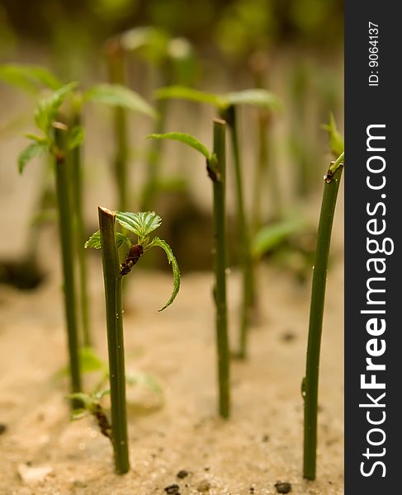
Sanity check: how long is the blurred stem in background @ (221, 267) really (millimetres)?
Looks like 132 millimetres.
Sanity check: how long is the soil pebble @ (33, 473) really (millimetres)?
Looks like 14 millimetres.
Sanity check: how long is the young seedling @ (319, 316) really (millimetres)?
Looks like 132 millimetres.
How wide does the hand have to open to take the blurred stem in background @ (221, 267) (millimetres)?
4 millimetres or so.
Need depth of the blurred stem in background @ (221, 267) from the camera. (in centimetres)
The camera is 41.4 centimetres from the blurred stem in background @ (221, 267).
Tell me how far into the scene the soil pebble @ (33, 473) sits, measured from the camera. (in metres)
Depth: 0.406 metres.
